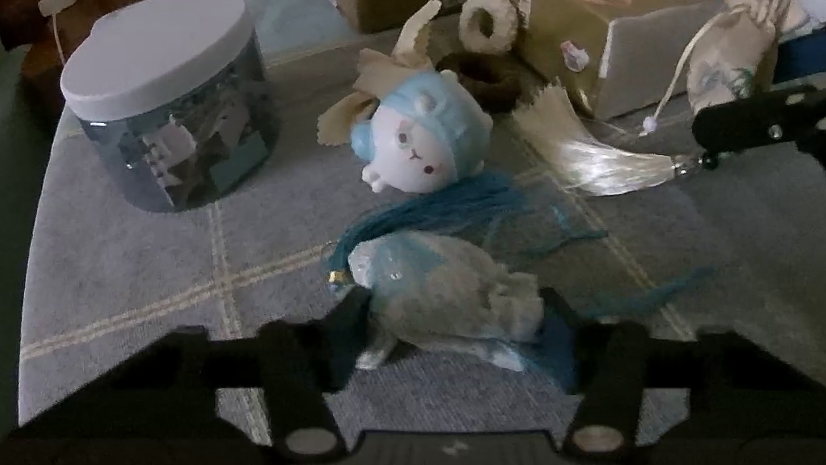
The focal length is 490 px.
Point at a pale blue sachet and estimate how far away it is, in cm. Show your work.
Position in the image: (440, 292)
Opposite edges: (371, 300), (543, 301)
Apparent size = √((543 - 371)² + (301 - 300)²) = 172 px
Actual size ≈ 5.1 cm
Distance from the camera = focal length × actual size / apparent size = 490 × 5.1 / 172 = 14.5 cm
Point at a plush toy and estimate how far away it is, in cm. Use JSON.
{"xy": [421, 145], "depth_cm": 18.0}
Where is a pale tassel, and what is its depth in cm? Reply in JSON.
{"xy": [598, 154], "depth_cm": 20.6}
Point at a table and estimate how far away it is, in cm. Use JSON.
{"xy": [132, 266], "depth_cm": 17.8}
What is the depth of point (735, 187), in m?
0.206
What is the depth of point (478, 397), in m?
0.145
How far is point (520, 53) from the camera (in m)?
0.271
